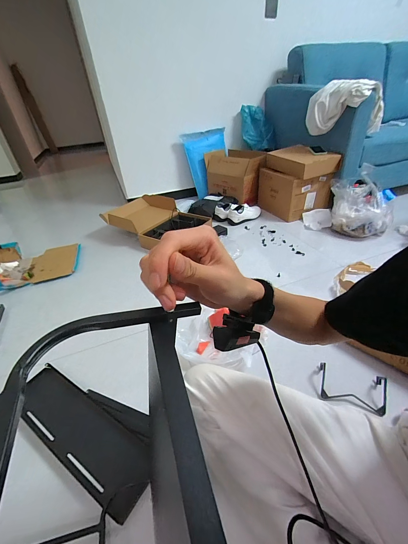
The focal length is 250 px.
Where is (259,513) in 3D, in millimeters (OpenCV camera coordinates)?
(99, 433, 443)

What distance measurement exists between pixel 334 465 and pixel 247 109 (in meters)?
2.145

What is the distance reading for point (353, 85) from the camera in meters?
1.274

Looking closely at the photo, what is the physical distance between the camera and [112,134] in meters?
2.063

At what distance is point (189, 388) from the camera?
563 millimetres

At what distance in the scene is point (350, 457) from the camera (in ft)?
1.412

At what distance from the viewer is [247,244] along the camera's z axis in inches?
52.81

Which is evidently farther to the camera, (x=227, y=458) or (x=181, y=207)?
(x=181, y=207)

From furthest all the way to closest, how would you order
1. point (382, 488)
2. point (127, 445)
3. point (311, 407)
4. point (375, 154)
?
point (375, 154) > point (127, 445) > point (311, 407) > point (382, 488)

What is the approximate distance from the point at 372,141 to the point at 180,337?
1.643 m

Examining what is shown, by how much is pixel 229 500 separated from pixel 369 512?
23.3cm

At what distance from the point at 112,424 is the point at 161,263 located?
2.106 ft

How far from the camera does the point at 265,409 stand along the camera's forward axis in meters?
0.507

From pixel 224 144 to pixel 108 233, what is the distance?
3.657ft

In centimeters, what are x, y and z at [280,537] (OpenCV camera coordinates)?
(13.0, 44.8, 41.7)

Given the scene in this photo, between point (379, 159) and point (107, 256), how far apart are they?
1.736 meters

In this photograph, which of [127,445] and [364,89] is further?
[364,89]

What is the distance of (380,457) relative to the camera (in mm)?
419

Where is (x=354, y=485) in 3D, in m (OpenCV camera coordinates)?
(0.245, 0.348, 0.403)

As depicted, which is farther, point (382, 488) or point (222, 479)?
point (222, 479)

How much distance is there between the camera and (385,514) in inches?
14.46

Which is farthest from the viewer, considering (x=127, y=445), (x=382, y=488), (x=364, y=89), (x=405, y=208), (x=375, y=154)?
(x=405, y=208)

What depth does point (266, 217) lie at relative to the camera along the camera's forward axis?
5.522 ft
